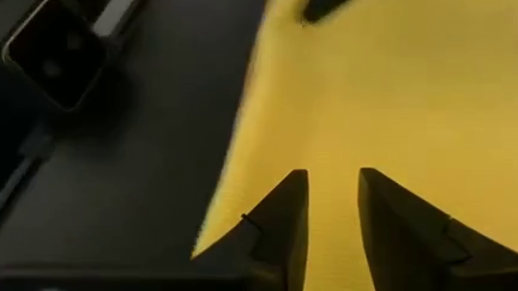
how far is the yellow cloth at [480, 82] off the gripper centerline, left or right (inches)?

Right 2.6in.

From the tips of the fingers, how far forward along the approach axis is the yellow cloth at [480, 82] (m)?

0.062m.

